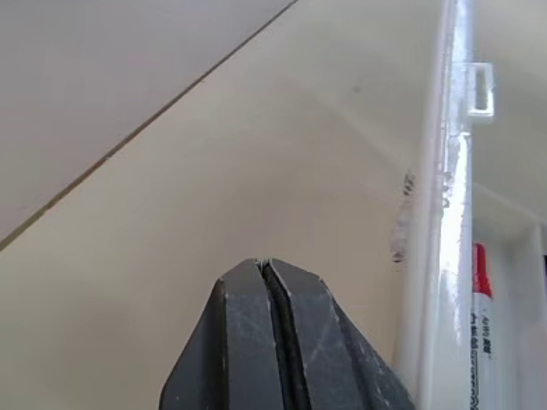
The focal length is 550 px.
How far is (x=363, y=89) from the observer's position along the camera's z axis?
30.8 cm

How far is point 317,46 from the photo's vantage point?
1.050 feet

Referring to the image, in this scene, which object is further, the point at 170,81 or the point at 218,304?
the point at 170,81

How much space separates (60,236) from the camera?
0.172m

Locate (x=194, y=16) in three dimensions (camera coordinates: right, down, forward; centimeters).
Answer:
(-4.1, -9.7, 29.1)

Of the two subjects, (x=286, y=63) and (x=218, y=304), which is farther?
(x=286, y=63)

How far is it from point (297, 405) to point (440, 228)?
0.225ft

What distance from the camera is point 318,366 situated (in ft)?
0.218

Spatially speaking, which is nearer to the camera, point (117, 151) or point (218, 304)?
point (218, 304)

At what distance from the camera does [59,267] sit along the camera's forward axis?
0.164 m

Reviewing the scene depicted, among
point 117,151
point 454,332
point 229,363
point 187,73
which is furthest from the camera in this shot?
point 187,73

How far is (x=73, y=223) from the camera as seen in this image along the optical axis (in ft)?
0.580

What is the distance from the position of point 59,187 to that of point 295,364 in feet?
0.469

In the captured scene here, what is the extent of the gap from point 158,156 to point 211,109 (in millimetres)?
43

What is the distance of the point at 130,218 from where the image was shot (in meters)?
0.188

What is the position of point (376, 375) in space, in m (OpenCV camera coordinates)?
(0.013, 0.021, 0.068)

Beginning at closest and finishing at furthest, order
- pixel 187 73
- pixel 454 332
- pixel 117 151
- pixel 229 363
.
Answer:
pixel 229 363
pixel 454 332
pixel 117 151
pixel 187 73

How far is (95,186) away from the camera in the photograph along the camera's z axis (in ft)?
0.627

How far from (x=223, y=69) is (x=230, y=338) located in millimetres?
217

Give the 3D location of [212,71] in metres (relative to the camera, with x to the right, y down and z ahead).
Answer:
(-0.029, -0.062, 0.264)

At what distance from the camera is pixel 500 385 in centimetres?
19.8

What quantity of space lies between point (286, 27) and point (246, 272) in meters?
0.262
